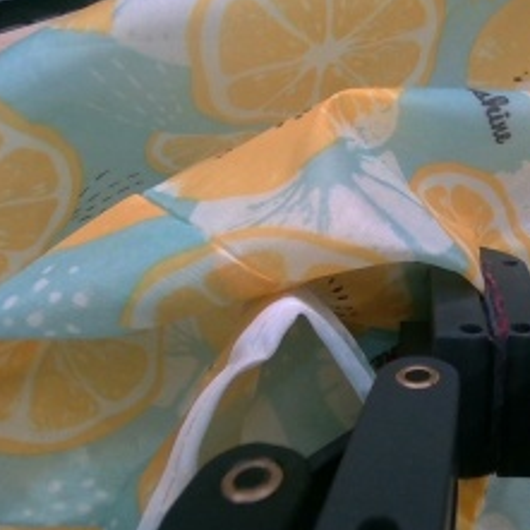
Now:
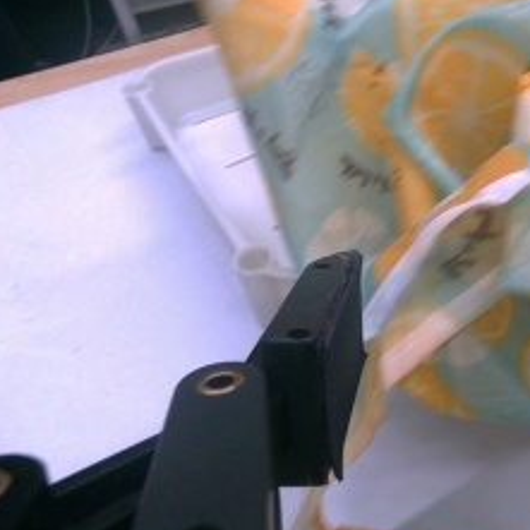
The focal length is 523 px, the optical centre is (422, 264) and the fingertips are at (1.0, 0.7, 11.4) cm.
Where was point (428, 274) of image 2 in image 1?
[114, 433]
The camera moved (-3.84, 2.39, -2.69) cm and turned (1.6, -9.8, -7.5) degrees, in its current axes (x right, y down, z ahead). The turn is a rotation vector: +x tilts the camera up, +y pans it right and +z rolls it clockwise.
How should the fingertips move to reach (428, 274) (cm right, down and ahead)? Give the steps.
Same point in image 1: (114, 433)
Lens distortion: small
With the camera's turn undone = (114, 433) rotated by (-1.6, 9.8, 7.5) degrees = (204, 401)
Parallax in x = 204 - 428 = -224 px
Pixels from centre = 204 - 422 = -218 px
Depth = (focal length * move right - pixels from centre * move ahead) / parallax = (523 * (-3.84) - (-218) * (-2.69)) / (-224) = (-2008.32 - 586.42) / (-224) = -2594.74 / (-224) = 11.6 cm
Right of the camera = (x - centre x) * depth / focal length = (428 - 422) * 11.6 / 523 = 0.1 cm
Down from the camera = (y - centre y) * depth / focal length = (274 - 264) * 11.6 / 523 = 0.2 cm
From the fingertips = (right, down, depth) - fingertips = (0.1, 0.2, 11.6) - (1.0, 0.7, 11.4) = (-0.9, -0.5, 0.2) cm
Between the fingers? yes
